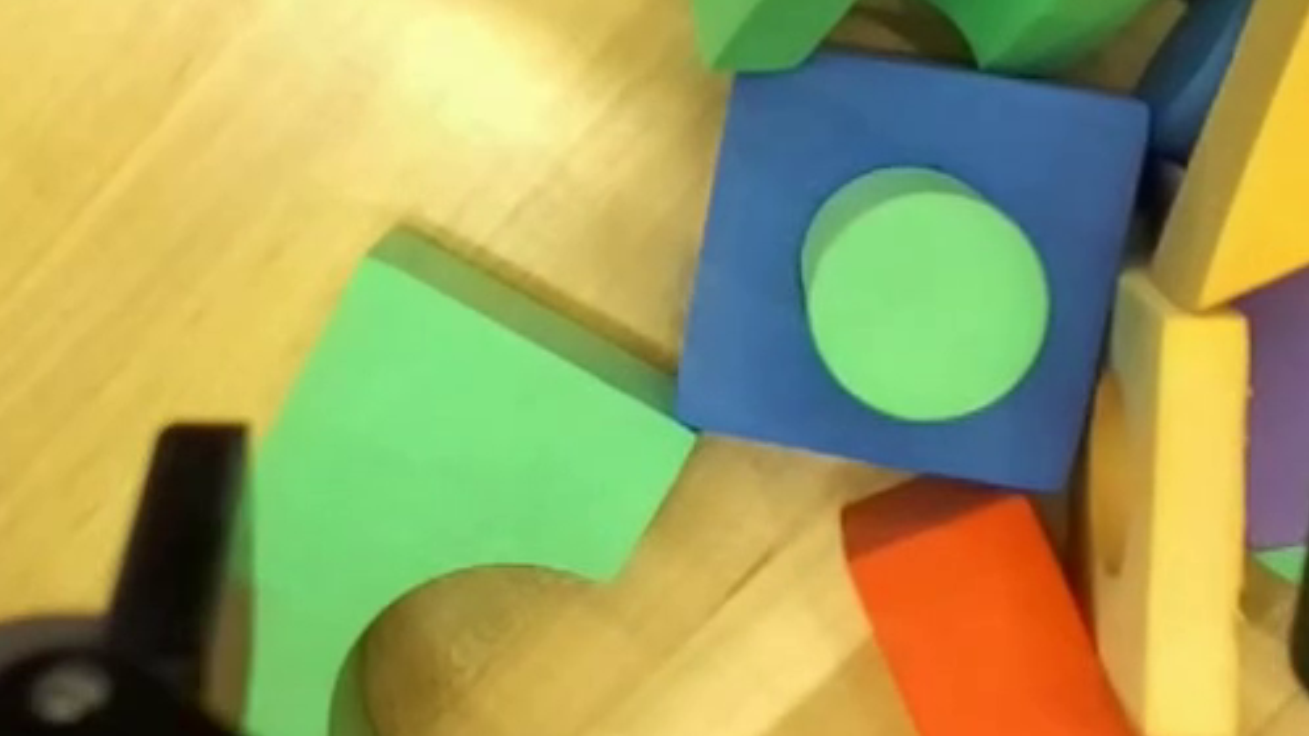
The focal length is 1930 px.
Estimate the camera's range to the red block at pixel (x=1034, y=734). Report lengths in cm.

That's 37.6 cm.

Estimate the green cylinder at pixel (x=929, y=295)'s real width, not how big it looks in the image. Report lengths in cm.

4.0 cm, roughly.

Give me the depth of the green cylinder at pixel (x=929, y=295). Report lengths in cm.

About 31.6 cm.

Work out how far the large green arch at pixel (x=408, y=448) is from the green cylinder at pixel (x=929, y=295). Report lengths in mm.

About 114 mm apart.

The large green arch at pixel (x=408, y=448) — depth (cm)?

38.4 cm, roughly.

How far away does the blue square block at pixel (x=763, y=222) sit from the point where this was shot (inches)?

Around 14.4 in.

